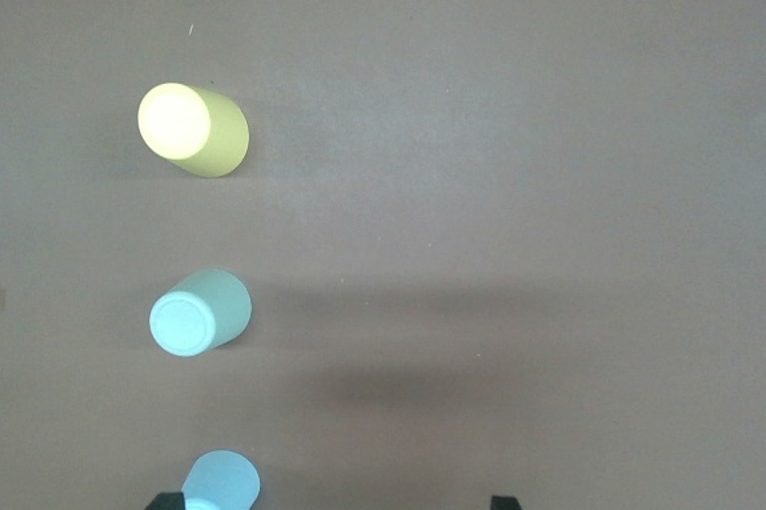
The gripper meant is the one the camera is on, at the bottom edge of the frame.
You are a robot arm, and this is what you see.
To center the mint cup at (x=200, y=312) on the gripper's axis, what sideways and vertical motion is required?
Aligning the claw with the mint cup at (x=200, y=312) in the end effector's frame takes 132 mm to the left and 36 mm up.
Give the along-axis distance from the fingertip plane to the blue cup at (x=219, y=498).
Something like 301 mm.
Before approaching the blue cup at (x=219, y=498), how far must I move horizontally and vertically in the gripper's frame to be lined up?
The alignment correction needed for the blue cup at (x=219, y=498) in the tool frame is 134 mm to the left and 142 mm down.
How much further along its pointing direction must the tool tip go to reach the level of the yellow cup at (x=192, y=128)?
Looks like 248 mm.
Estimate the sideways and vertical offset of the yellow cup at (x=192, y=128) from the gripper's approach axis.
Shift 127 mm to the left and 178 mm up.
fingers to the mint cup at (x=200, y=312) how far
Estimated at 300 mm.
